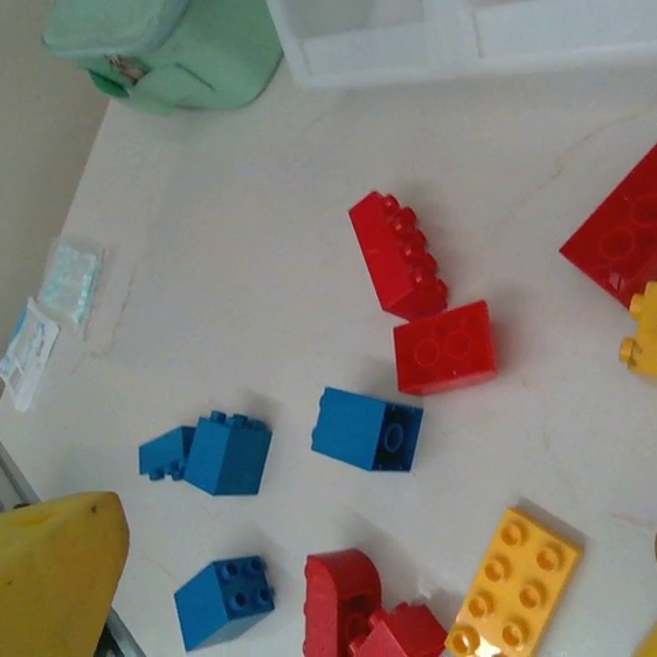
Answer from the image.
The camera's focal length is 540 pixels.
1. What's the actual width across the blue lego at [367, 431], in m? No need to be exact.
0.03 meters
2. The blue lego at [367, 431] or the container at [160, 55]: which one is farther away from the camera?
The container
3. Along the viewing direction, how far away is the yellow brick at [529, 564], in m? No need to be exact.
0.21 meters
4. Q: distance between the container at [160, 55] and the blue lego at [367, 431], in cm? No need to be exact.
31 centimeters
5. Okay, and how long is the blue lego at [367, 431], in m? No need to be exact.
0.05 meters
